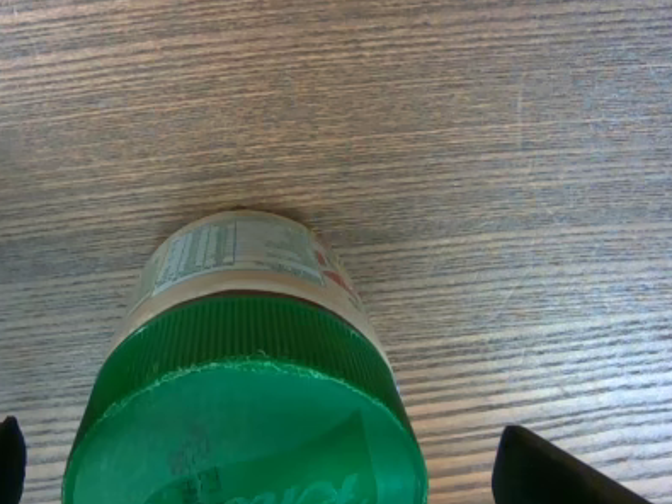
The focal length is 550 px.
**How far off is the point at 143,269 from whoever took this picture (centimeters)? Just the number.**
15.5

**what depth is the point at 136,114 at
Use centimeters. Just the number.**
14.7

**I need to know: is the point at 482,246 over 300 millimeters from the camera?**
no

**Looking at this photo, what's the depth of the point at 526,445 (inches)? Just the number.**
3.5

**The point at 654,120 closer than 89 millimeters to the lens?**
no

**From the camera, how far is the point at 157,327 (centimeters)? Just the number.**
10.0

